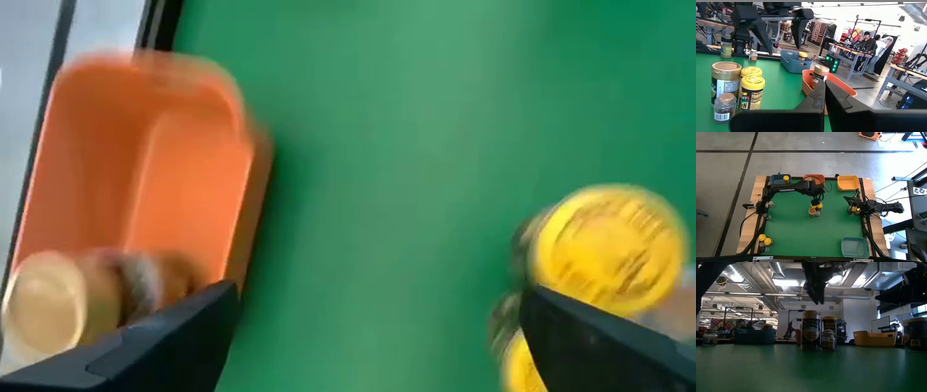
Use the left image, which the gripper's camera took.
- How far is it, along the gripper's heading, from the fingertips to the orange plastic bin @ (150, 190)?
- 22.7 cm.
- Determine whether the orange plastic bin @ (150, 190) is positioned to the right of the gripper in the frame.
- No.
